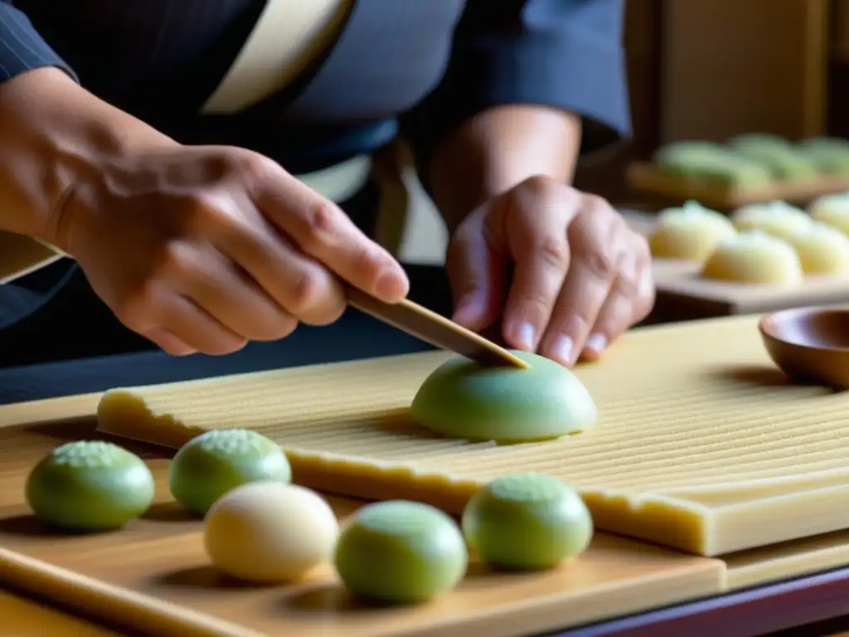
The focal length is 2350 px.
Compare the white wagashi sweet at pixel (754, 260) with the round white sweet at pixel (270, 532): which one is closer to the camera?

Looks like the round white sweet.

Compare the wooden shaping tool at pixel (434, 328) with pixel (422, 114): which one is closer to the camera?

Looks like the wooden shaping tool at pixel (434, 328).

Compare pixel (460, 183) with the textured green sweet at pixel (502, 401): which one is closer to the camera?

Looks like the textured green sweet at pixel (502, 401).

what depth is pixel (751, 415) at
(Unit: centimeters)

Roughly 96.6 cm from the viewpoint.

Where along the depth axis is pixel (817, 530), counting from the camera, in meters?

Maybe 0.839 m.

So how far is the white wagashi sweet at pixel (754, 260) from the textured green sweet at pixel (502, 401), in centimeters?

About 54.1 cm, straight-line.

